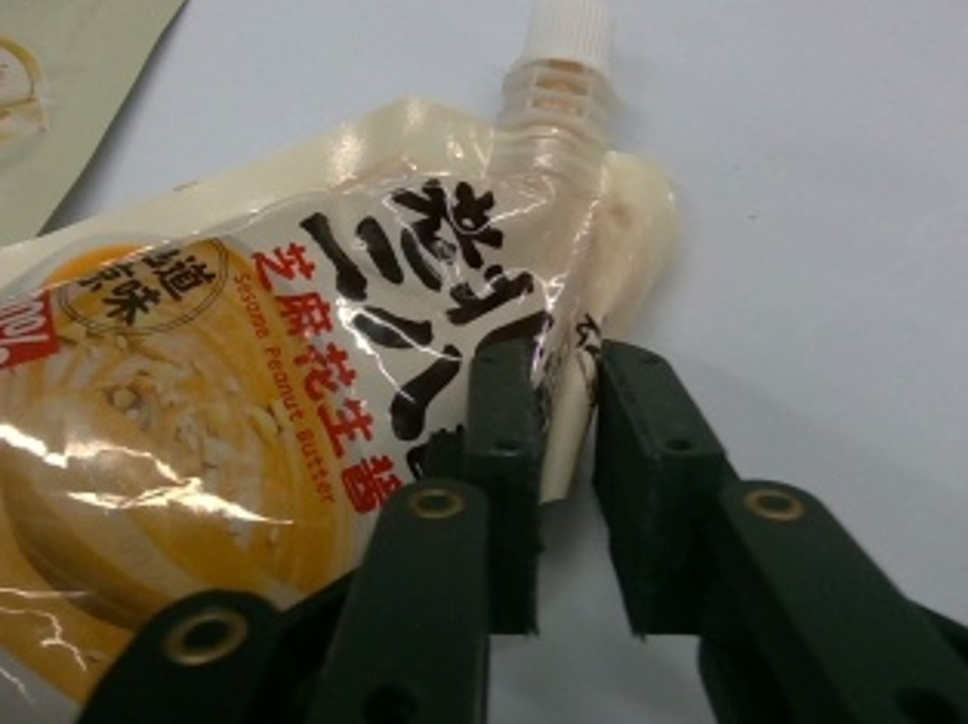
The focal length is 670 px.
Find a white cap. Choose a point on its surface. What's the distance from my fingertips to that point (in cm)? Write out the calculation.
Where the fingertips would meet: pixel (557, 392), depth ≈ 11.2 cm
White cap: pixel (571, 29), depth ≈ 12.3 cm
Forward = object depth - fingertip depth = 12.3 - 11.2 = 1.1 cm
Right of the fingertips ≈ 0.4 cm
Down from the fingertips ≈ -6.6 cm
Straight-line distance = √(forward² + right² + down²) = √(1.1² + 0.4² + (-6.6)²) = 6.7 cm
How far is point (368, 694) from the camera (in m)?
0.046
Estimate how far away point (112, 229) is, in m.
0.101
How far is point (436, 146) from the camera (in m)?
0.115
